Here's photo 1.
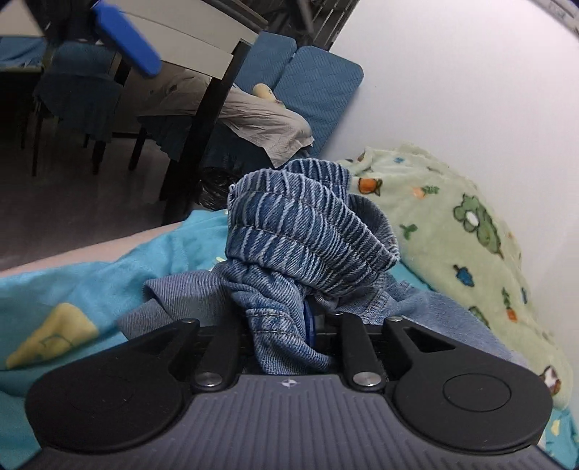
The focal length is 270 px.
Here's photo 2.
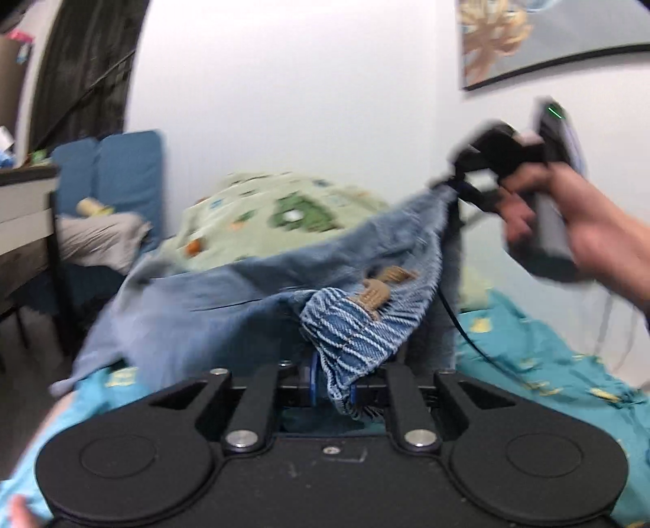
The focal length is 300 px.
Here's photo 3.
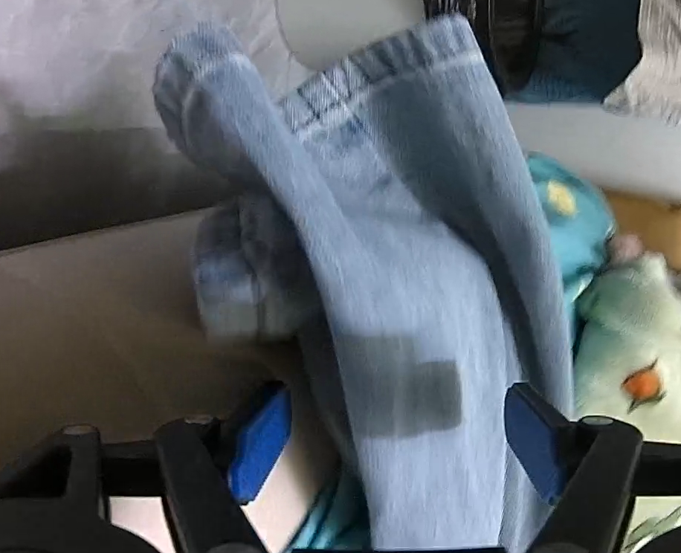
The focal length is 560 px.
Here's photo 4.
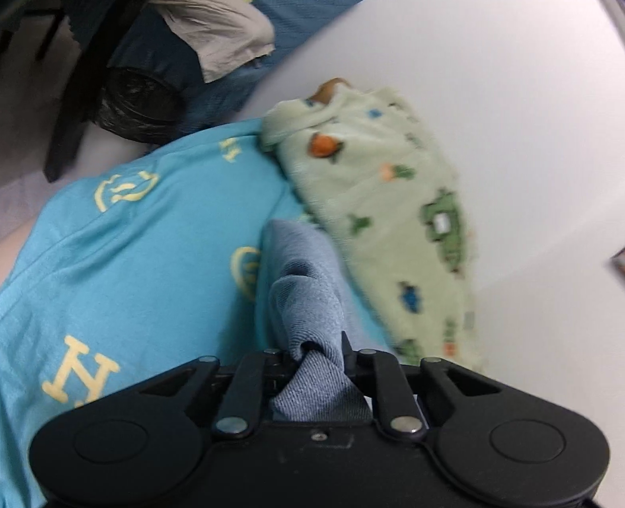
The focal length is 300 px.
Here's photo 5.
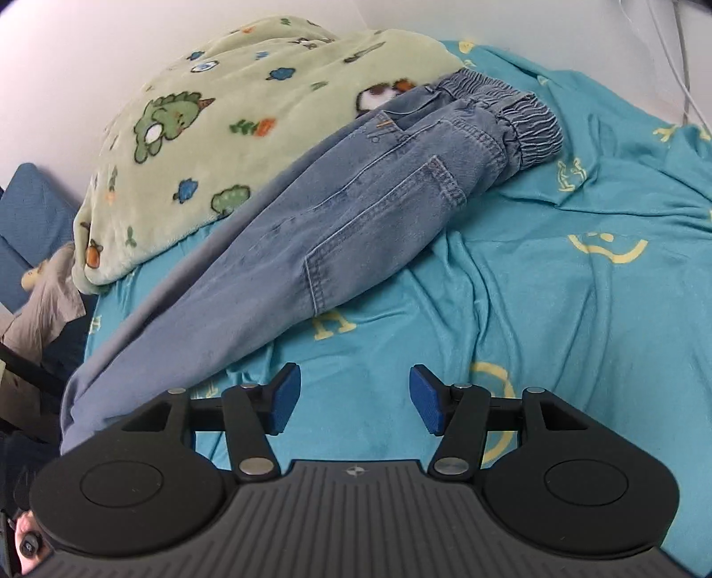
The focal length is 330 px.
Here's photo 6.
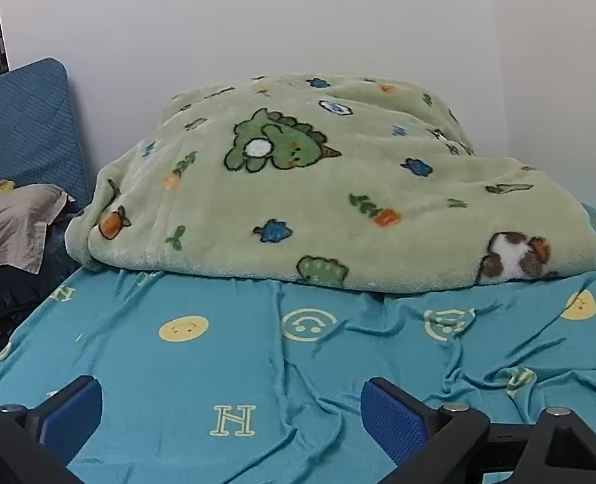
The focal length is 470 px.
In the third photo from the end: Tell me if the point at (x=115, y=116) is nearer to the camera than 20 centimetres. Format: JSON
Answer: {"estimate": false}
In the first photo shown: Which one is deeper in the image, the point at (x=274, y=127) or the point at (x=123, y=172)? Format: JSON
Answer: {"estimate": "point at (x=123, y=172)"}
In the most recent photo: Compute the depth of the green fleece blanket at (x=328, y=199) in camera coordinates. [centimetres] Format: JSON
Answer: {"estimate_cm": 69.2}
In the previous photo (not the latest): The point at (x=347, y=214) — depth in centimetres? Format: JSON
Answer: {"estimate_cm": 25.7}
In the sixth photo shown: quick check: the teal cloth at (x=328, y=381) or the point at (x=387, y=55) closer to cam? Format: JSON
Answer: {"estimate": "teal cloth at (x=328, y=381)"}
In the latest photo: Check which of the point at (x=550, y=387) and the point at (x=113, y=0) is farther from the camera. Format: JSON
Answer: {"estimate": "point at (x=113, y=0)"}
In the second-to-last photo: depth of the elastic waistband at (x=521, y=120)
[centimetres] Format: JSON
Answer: {"estimate_cm": 22.4}
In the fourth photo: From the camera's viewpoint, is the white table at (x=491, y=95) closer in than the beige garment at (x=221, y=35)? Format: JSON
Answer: {"estimate": false}
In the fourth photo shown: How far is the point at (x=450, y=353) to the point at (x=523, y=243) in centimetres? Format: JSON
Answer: {"estimate_cm": 82.2}
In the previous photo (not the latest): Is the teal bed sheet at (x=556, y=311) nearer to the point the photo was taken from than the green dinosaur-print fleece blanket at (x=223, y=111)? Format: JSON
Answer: {"estimate": true}
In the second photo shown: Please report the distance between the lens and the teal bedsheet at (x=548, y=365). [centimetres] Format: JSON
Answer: {"estimate_cm": 46.3}
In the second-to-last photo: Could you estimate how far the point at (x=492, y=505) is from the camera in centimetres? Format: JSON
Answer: {"estimate_cm": 4.4}
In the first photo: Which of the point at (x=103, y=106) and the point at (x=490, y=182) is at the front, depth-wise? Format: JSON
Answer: {"estimate": "point at (x=103, y=106)"}
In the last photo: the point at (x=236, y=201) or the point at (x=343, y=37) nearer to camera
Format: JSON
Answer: {"estimate": "point at (x=236, y=201)"}
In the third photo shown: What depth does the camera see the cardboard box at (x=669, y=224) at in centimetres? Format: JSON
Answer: {"estimate_cm": 80.6}
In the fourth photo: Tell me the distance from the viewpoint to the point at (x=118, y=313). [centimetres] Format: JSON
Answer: {"estimate_cm": 16.6}
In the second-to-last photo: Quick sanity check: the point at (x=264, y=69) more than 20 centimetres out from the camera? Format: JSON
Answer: {"estimate": true}
